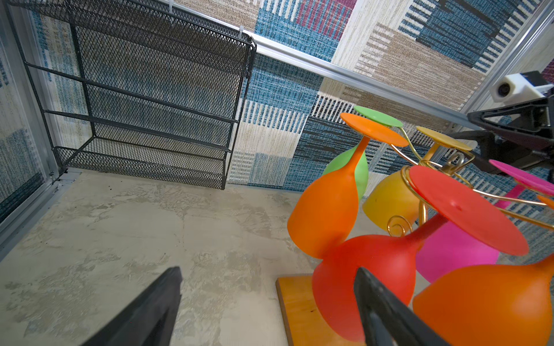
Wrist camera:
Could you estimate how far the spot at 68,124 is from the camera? The depth is 459 millimeters.
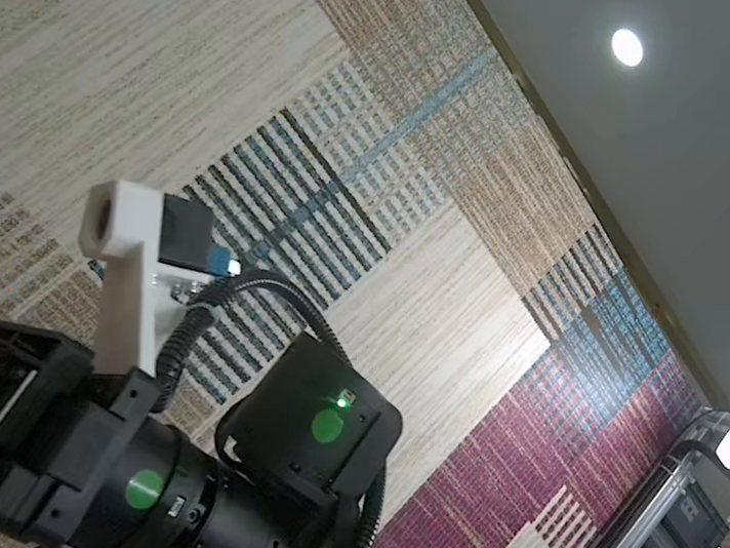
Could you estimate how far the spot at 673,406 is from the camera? The depth is 836 millimeters.
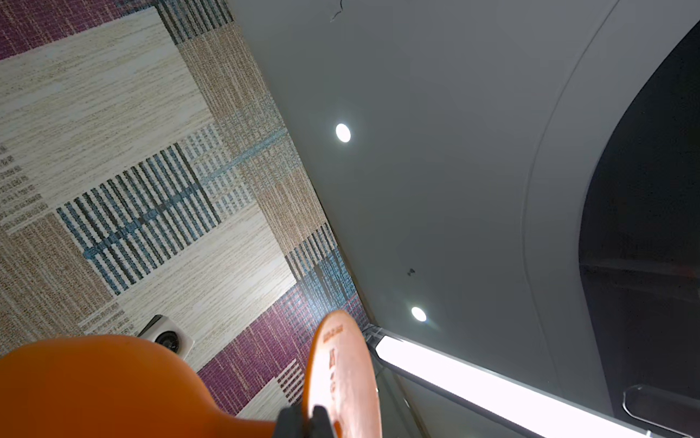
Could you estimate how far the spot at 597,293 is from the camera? The depth is 1962 millimeters.
